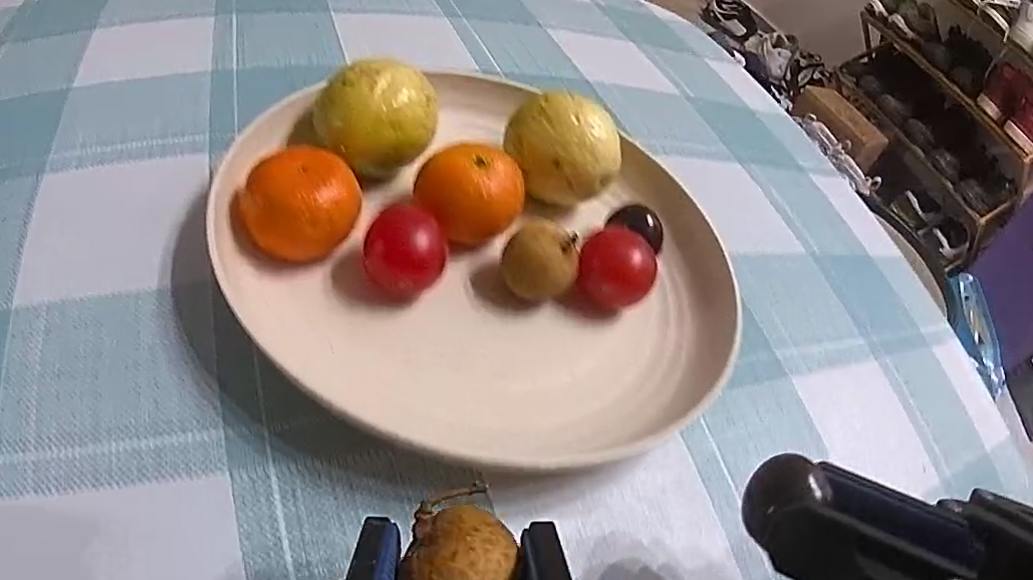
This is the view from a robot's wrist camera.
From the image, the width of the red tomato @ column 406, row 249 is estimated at 3.2 centimetres.
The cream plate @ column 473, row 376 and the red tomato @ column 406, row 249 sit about 5.2 centimetres from each other.
